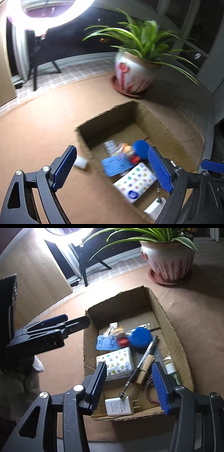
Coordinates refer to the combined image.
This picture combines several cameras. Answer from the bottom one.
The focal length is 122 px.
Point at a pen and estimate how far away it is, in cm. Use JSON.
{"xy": [144, 360], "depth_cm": 23.1}
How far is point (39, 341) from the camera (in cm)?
10.5
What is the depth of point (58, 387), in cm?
27.7
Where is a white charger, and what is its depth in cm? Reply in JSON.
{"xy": [118, 407], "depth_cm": 18.7}
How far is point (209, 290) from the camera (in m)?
0.29
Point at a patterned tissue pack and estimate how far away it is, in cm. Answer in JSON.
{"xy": [116, 362], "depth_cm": 22.9}
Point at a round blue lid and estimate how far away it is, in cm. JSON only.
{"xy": [141, 337], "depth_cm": 25.5}
